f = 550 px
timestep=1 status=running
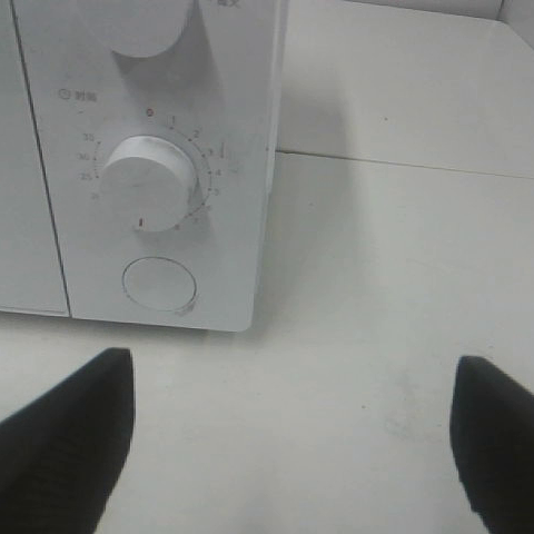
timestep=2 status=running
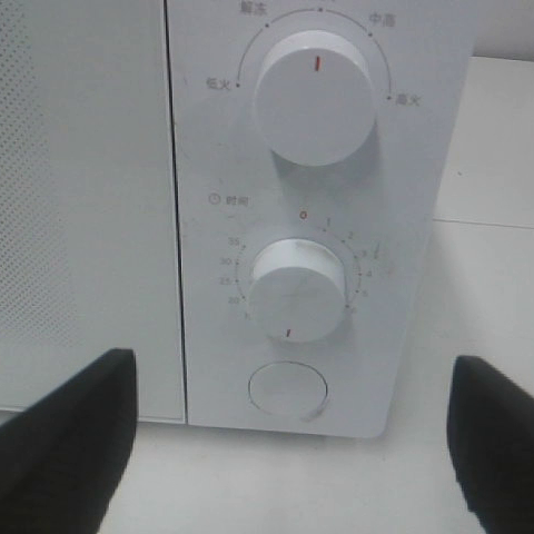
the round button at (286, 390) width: 0.035 m
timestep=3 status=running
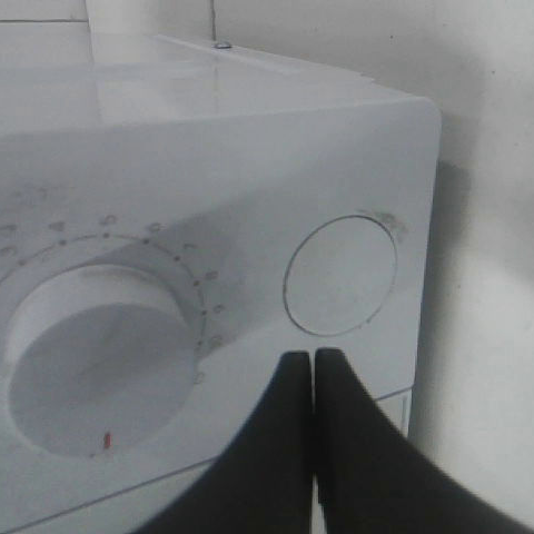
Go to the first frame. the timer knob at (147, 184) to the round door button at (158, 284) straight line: 0.066 m
